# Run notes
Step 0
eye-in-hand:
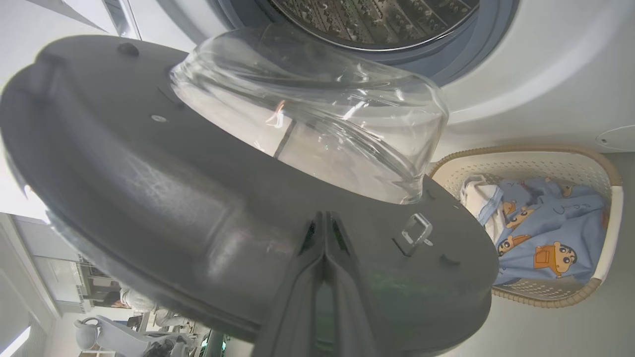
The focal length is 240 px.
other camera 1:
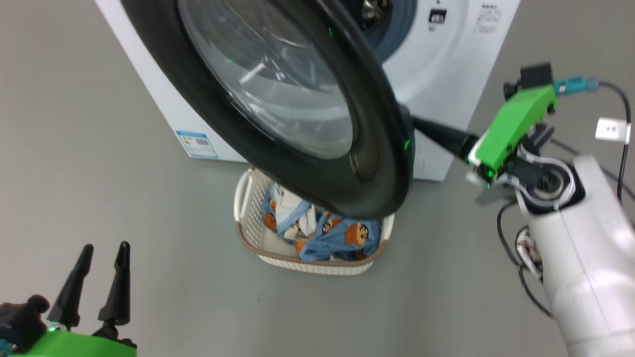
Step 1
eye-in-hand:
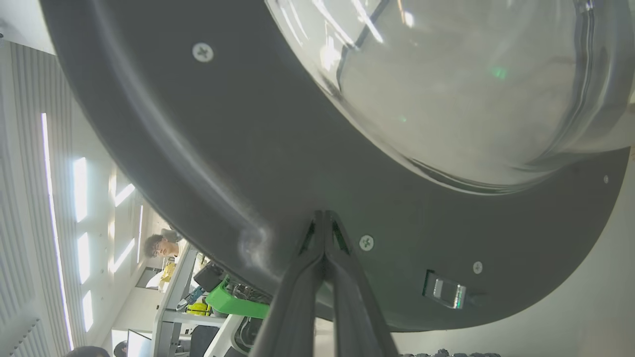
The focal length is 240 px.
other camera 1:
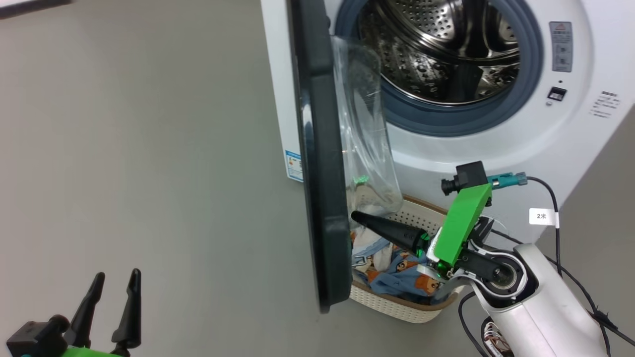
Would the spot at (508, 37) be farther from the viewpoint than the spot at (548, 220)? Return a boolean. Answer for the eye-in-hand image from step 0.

false

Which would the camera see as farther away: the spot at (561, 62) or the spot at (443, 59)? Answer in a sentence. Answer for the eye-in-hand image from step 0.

The spot at (443, 59) is the farther one.

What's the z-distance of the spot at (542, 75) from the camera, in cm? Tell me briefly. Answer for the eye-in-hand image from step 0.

About 27.8 centimeters from the camera.

